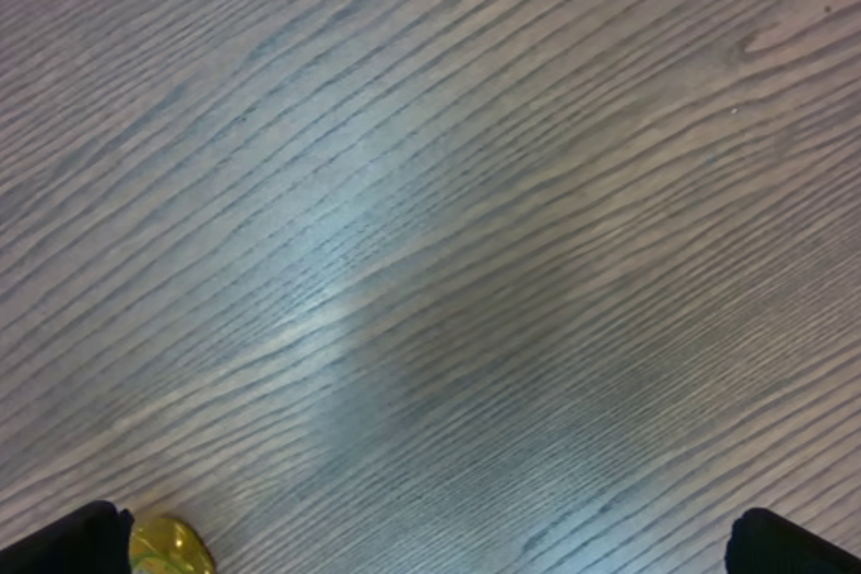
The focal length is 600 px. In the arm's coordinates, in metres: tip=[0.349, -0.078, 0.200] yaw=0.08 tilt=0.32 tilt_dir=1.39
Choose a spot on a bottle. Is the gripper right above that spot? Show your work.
Bottle: at (174, 569)
Spot straight below the gripper: (411, 335)
Gap right in the image ≈ -0.111 m
Gap up in the image ≈ -0.105 m
Image right, in the arm's axes = (cos(yaw), sin(yaw)) = (cos(0.08), sin(0.08)) = (0.997, 0.080)
Image up, in the arm's axes = (-sin(yaw), cos(yaw)) = (-0.080, 0.997)
Move = gap right * image right + gap up * image up = -0.111 * (0.997, 0.080) + (-0.105) * (-0.080, 0.997) = (-0.102, -0.114) m
New position = tip + move = (0.349, -0.078) + (-0.102, -0.114) = (0.247, -0.192) m
Length of the move = sqrt((-0.102)^2 + (-0.114)^2) = 0.153 m
Lined up (within 0.02 m)? 0.153 >= 0.02, so no
